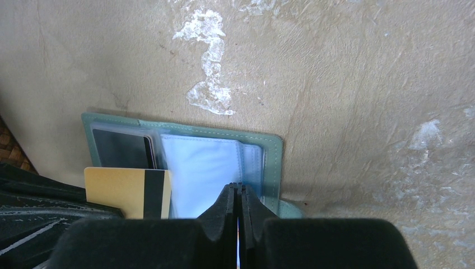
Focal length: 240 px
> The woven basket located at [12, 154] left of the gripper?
yes
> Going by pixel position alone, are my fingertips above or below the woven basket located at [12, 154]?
below
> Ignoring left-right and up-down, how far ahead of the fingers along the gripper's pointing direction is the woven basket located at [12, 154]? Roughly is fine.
9 cm
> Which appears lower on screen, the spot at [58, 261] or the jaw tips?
the spot at [58, 261]
